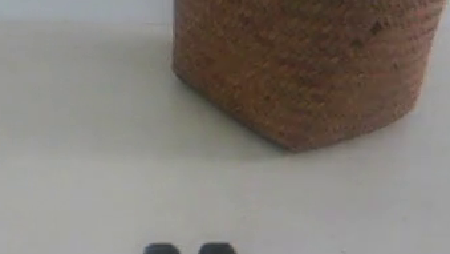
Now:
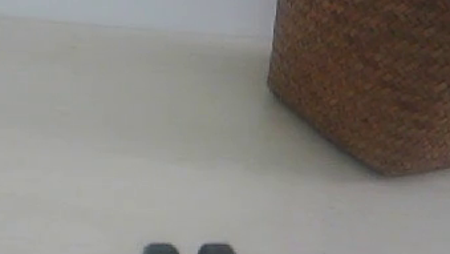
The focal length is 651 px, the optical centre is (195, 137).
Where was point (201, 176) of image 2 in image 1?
[109, 167]
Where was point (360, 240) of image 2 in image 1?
[268, 215]
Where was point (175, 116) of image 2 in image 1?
[81, 109]
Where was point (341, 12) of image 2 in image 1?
out of view
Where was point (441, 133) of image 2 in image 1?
[338, 105]
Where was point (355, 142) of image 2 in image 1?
[259, 121]
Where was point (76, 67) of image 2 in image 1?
out of view
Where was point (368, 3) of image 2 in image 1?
out of view
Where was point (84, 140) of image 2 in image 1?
out of view
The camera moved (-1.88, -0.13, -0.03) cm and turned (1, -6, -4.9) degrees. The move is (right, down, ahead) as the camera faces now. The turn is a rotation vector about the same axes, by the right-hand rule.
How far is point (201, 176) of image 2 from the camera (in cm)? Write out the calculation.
Match in image 1: (109, 167)
Lens distortion: small
Corrected for the turn = (109, 167) rotated by (-1, 6, 4.9) degrees = (175, 174)
Disparity in x = 175 − 201 = -26 px
Pixels from centre = 175 − 195 = -20 px
Depth = (focal length × move right − pixels from centre × move ahead) ÷ disparity = (651 × (-1.88) − (-20) × (-0.03)) ÷ (-26) = (-1223.88 − 0.6) ÷ (-26) = -1224.48 ÷ (-26) = 47.1 cm
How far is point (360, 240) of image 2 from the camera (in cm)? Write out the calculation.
Match in image 1: (268, 215)
Lens distortion: small
Corrected for the turn = (268, 215) rotated by (-1, 6, 4.9) degrees = (331, 237)
Disparity in x = 331 − 360 = -29 px
Pixels from centre = 331 − 195 = 136 px
Depth = (focal length × move right − pixels from centre × move ahead) ÷ disparity = (651 × (-1.88) − 136 × (-0.03)) ÷ (-29) = (-1223.88 − (-4.08)) ÷ (-29) = -1219.8 ÷ (-29) = 42.1 cm
